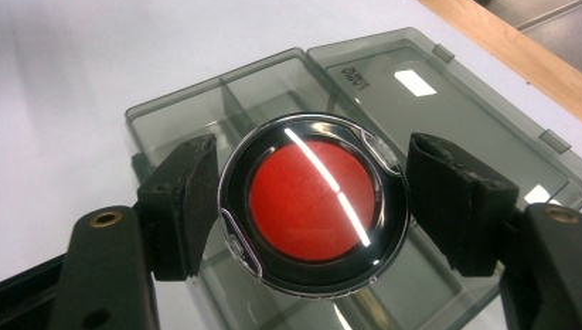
Of the spot at [223, 259] and the spot at [244, 43], which has the smaller depth?
the spot at [223, 259]
Determine the distance from the spot at [194, 283] to the spot at [223, 259]. I need it in meters.
roughly 0.020m
What is the depth value of the spot at [388, 150] in meters?
roughly 0.093m
I'd like to know the distance between the spot at [366, 197] and the spot at [80, 16]. I need it in meters.
roughly 0.350m
